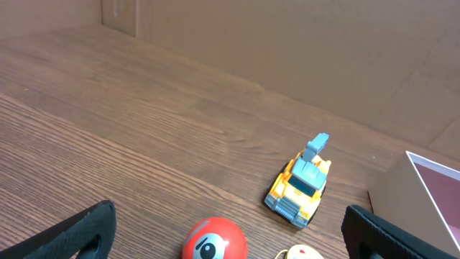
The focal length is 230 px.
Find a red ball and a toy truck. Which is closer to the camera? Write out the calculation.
Red ball: at (216, 239), depth ≈ 19.2 cm
Toy truck: at (292, 198), depth ≈ 27.0 cm
Compare the depths: 19.2 < 27.0
Closer: red ball
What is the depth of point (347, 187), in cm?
38.0
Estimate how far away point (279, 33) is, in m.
0.531
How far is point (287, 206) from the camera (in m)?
0.274
